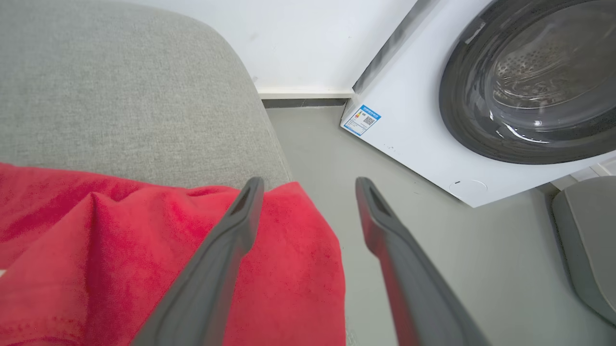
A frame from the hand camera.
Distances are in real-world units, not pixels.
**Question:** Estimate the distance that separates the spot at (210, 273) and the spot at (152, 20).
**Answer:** 27.2 cm or so.

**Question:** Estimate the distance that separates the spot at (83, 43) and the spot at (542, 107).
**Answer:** 81.4 cm or so.

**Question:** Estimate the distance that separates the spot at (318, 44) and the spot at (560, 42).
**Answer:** 49.6 cm or so.

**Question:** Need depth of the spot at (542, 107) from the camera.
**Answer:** Around 52.9 cm.

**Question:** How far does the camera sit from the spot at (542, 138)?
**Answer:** The depth is 55.8 cm.

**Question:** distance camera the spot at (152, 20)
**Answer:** Depth: 22.6 cm.

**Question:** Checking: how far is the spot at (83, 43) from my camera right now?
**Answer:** About 17.8 cm from the camera.

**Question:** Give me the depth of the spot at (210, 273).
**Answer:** The depth is 6.3 cm.

